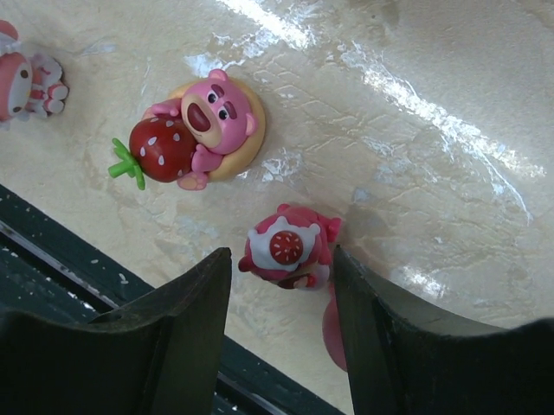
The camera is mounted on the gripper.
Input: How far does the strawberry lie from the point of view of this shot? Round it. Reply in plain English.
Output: I'd estimate 6 inches.
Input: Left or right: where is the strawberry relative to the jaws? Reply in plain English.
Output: Left, no doubt.
